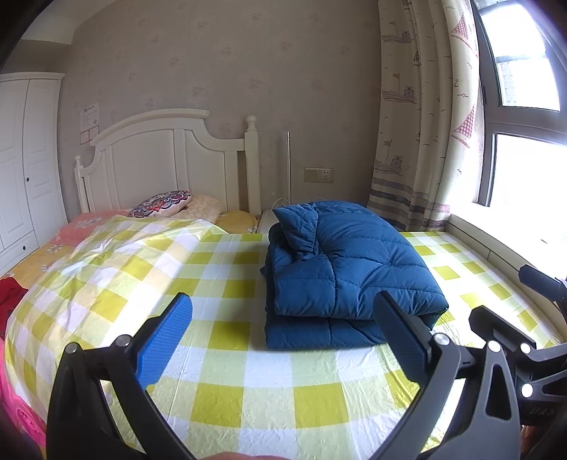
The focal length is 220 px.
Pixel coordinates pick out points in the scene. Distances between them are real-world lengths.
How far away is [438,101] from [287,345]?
0.91 m

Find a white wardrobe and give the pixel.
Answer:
(21, 159)

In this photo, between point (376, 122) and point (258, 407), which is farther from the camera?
point (376, 122)

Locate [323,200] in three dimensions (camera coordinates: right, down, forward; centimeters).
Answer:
(25.1, -20.1, 129.1)

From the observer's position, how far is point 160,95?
1.02 m

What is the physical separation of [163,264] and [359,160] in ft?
3.85

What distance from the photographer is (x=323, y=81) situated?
101.9cm

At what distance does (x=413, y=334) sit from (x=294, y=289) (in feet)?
0.60

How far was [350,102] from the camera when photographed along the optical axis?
1060mm

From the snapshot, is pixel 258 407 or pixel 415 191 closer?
pixel 258 407

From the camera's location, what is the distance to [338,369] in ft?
0.74

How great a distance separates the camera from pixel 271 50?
0.94 m

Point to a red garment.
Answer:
(11, 297)

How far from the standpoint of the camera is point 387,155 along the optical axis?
36.01 inches

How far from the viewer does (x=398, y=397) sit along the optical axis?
174 mm

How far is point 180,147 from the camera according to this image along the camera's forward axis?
1127 millimetres

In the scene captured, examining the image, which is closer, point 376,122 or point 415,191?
point 415,191

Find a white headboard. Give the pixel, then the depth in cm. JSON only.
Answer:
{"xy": [170, 159], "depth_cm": 115.3}

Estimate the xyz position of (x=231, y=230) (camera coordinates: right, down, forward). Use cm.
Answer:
(-23.9, -1.4, 102.3)

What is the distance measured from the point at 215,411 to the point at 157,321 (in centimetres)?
18.6

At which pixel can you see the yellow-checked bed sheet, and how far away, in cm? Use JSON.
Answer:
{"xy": [248, 386], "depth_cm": 20.8}

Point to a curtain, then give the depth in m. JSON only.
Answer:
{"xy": [425, 142], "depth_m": 0.660}
